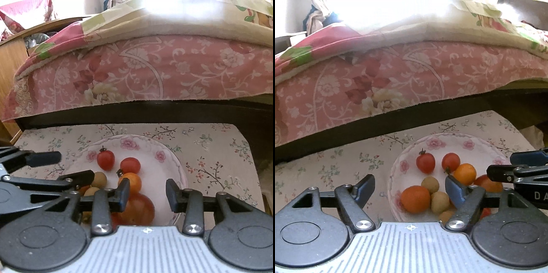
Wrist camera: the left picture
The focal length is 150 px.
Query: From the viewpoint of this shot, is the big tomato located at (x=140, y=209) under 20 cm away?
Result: Yes.
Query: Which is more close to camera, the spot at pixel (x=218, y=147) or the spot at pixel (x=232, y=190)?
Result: spot at pixel (x=232, y=190)
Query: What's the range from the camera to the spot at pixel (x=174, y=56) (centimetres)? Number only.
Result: 22.9
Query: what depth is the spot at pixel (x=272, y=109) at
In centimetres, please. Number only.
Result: 21.7
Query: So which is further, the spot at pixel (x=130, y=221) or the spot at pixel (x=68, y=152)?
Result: spot at pixel (x=68, y=152)
